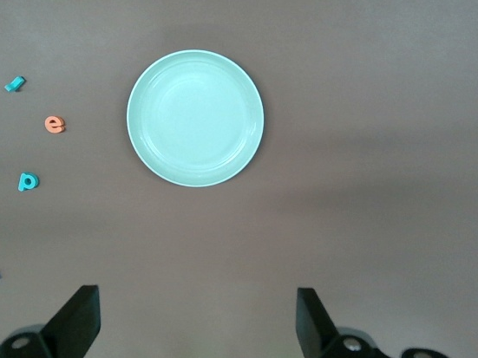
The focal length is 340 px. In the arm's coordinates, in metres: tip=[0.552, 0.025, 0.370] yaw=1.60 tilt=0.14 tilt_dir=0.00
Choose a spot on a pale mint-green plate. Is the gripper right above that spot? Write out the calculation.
Pale mint-green plate: at (195, 111)
Spot straight below the gripper: (214, 150)
Gap right in the image ≈ -0.027 m
Gap up in the image ≈ 0.061 m
Image right, in the arm's axes = (cos(yaw), sin(yaw)) = (cos(1.60), sin(1.60)) = (-0.029, 1.000)
Image up, in the arm's axes = (-sin(yaw), cos(yaw)) = (-1.000, -0.029)
Move = gap right × image right + gap up × image up = -0.027 × (-0.029, 1.000) + 0.061 × (-1.000, -0.029) = (-0.060, -0.029) m
Goal = tip + move = (0.552, 0.025) + (-0.060, -0.029) = (0.492, -0.004) m
Length of the move = √((-0.060)² + (-0.029)²) = 0.067 m
Lined up (within 0.02 m)? 0.067 ≥ 0.02, so no
